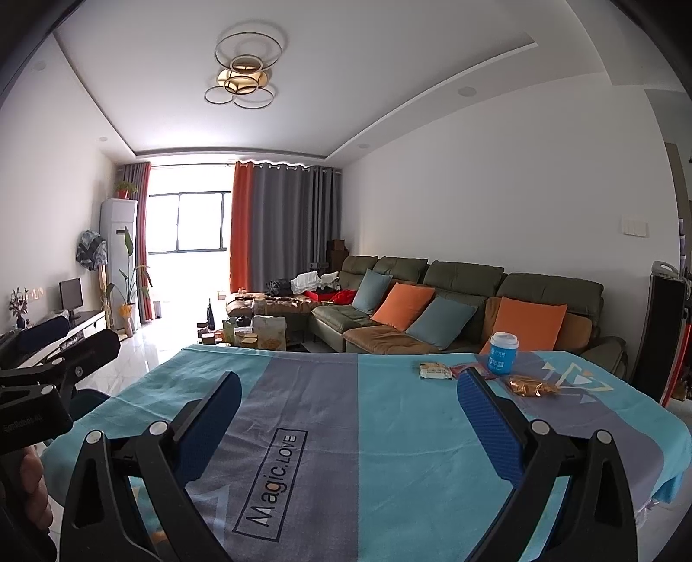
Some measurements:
<question>How far does the camera sit from point <366, 495>? Roughly is fine.</question>
<answer>8 in</answer>
<question>How far does the camera sit from the blue cup at <503, 353>? Roughly is fine.</question>
<answer>17 in</answer>
<question>How far does the camera sit from point <203, 339>? Roughly is fine.</question>
<answer>45 in</answer>
<question>How far does the camera sit from the pale wrapper at <435, 371>? Roughly is fine.</question>
<answer>18 in</answer>
<question>How far does the camera sit from the golden wrapper at <530, 386>? Roughly is fine.</question>
<answer>14 in</answer>
